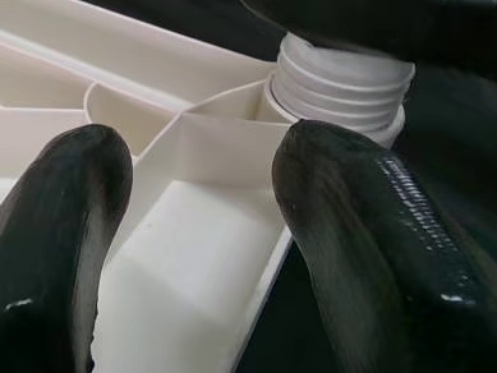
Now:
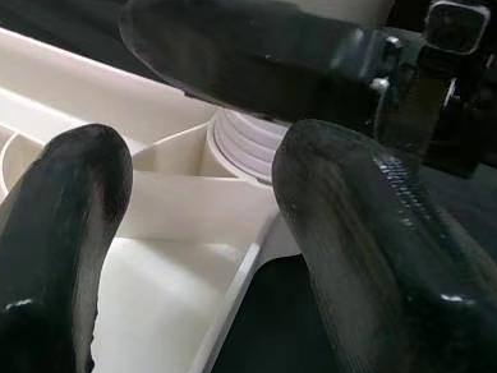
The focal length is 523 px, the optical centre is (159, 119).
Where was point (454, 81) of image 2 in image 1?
moved
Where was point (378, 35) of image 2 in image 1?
moved
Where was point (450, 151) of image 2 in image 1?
moved
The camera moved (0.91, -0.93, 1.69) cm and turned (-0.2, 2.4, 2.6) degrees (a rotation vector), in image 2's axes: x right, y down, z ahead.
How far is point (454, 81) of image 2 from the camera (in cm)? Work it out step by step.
Same point in image 1: it moved, so can't triangulate
Depth ~ 11.0 cm
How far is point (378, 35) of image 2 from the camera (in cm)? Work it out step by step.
Same point in image 1: it moved, so can't triangulate
Depth ~ 10.8 cm
